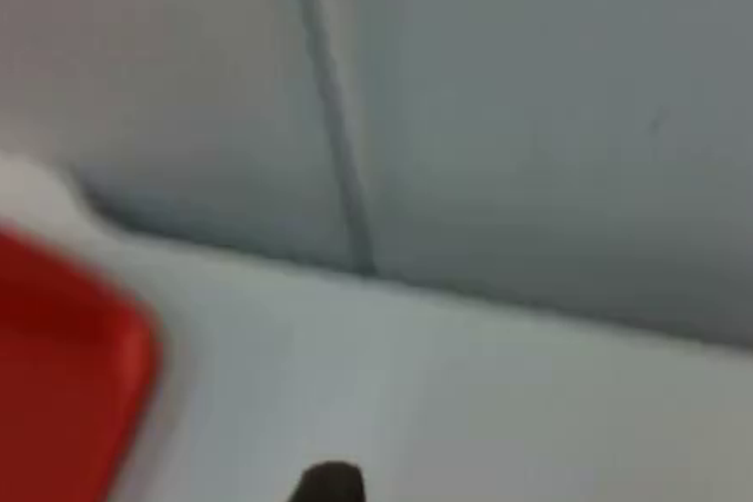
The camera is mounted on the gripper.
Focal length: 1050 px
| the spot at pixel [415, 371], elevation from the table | 0cm |
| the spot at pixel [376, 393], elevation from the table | 0cm |
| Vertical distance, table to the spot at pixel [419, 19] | 11cm |
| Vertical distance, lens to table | 31cm |
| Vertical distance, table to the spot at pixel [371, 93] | 8cm |
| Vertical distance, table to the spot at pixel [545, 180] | 5cm |
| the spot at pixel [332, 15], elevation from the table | 11cm |
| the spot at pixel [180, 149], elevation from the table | 3cm |
